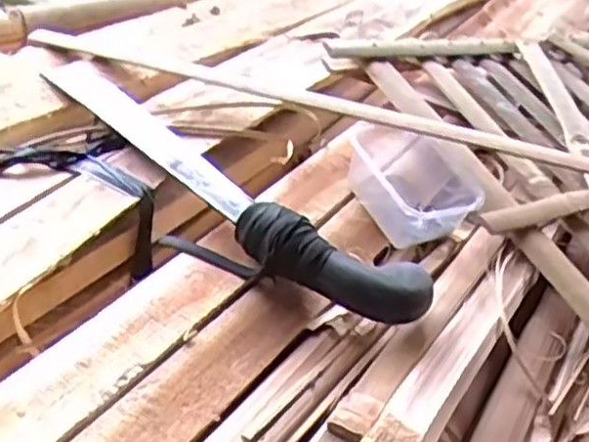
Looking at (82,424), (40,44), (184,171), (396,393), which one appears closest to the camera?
(82,424)

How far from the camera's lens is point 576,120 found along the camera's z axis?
0.72 metres

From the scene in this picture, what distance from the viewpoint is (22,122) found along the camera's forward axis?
1.968ft

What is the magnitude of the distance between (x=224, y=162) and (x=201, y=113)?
0.05m

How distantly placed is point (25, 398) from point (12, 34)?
50.2cm

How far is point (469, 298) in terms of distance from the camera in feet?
1.75

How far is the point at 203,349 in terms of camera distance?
0.47 m

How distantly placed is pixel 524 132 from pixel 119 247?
399 mm

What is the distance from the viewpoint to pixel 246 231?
1.705 feet

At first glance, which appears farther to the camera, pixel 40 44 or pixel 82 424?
pixel 40 44

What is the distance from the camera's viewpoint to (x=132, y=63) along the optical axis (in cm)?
69.0

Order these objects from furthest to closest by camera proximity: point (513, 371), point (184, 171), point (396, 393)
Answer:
point (184, 171)
point (513, 371)
point (396, 393)

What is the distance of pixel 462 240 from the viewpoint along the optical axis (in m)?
0.61

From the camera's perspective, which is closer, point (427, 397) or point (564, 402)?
point (427, 397)

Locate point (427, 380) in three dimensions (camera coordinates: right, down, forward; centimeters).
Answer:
(8.4, 10.2, 47.2)

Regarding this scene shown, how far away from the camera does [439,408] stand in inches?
18.00

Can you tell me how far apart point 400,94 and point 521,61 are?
185 mm

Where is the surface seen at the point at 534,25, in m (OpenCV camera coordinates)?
(0.325, -0.264, 1.001)

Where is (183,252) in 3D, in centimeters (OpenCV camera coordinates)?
(-7.8, 2.2, 52.3)

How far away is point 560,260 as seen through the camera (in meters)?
0.58

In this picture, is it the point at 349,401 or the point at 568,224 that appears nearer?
the point at 349,401

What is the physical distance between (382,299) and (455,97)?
12.58 inches

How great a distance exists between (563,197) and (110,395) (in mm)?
399
